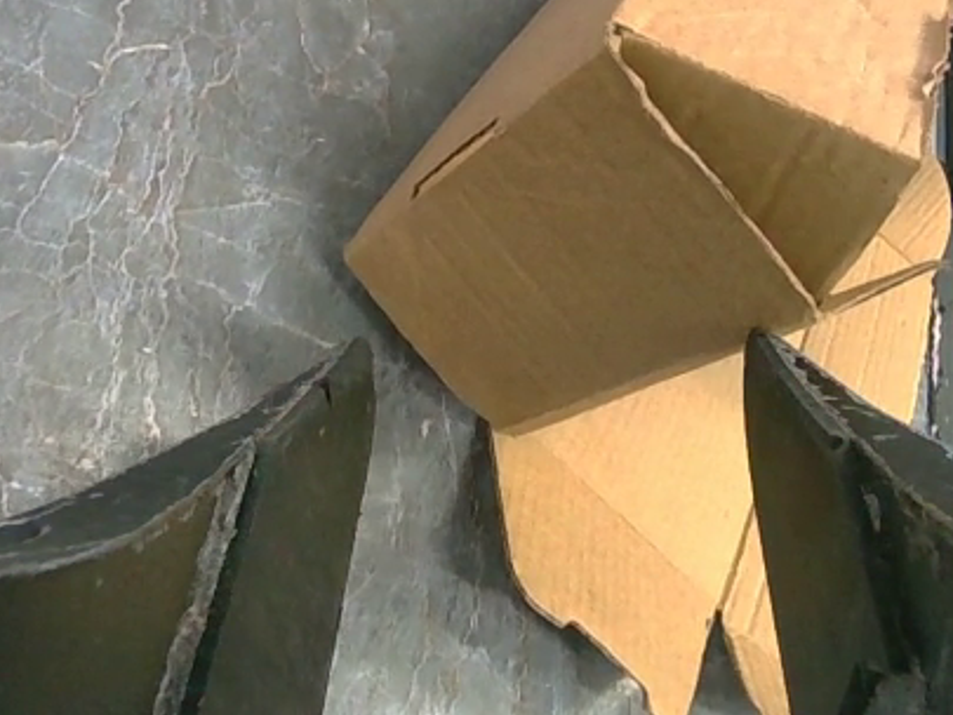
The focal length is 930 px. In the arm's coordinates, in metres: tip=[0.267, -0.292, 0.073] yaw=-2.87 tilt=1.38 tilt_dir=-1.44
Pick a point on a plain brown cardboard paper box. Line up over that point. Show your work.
Plain brown cardboard paper box: at (683, 168)
Going straight down, the gripper lands at: (373, 446)
Offset right in the picture: about 0.001 m
Offset up in the picture: about 0.021 m
Picture right, in the arm's axes = (cos(yaw), sin(yaw)) = (cos(-2.87), sin(-2.87)) = (-0.963, -0.268)
Picture up, in the arm's axes = (-sin(yaw), cos(yaw)) = (0.268, -0.963)
Move = offset right * picture right + offset up * picture up = 0.001 * (-0.963, -0.268) + 0.021 * (0.268, -0.963) = (0.005, -0.020) m
Goal = tip + move = (0.267, -0.292) + (0.005, -0.020) = (0.272, -0.312) m
Length of the move = sqrt(0.005^2 + (-0.020)^2) = 0.021 m
Already lined up (within 0.02 m)? 0.021 >= 0.02, so no
